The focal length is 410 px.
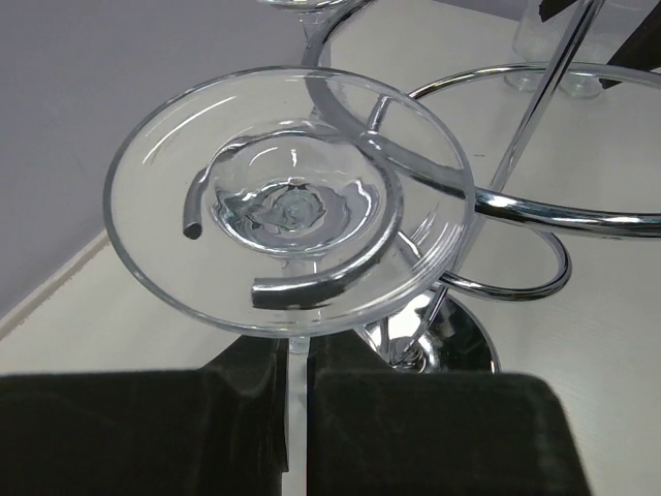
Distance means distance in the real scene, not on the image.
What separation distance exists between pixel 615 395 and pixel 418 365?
0.152 metres

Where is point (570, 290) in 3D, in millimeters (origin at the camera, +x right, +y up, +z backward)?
(210, -33, -354)

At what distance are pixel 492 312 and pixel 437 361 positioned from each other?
0.079 metres

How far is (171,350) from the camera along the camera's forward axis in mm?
309

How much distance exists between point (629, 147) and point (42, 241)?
0.625 metres

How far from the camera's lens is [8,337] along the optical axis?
311mm

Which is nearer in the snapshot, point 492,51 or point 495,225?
point 495,225

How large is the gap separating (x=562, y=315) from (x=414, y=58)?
429 mm

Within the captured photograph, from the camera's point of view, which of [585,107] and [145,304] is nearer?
[145,304]

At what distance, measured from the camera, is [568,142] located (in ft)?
1.582

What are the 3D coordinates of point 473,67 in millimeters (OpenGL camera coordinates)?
(203, 268, -581)

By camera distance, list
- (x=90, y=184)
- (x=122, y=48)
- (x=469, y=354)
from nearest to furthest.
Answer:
1. (x=469, y=354)
2. (x=122, y=48)
3. (x=90, y=184)

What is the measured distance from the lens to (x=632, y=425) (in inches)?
11.27

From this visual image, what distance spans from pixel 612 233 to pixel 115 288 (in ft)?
1.161

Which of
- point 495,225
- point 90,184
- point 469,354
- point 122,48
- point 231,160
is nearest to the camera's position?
point 231,160

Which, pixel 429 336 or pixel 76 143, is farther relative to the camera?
pixel 76 143

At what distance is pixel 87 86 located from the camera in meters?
0.309

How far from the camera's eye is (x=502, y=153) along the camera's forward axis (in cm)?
46.5

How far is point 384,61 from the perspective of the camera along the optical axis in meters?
0.584

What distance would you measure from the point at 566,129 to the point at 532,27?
0.134 meters

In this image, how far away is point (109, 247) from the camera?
1.204 ft

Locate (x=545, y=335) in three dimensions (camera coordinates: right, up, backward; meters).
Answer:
(0.173, -0.067, -0.327)

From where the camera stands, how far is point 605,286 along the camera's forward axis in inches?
14.06
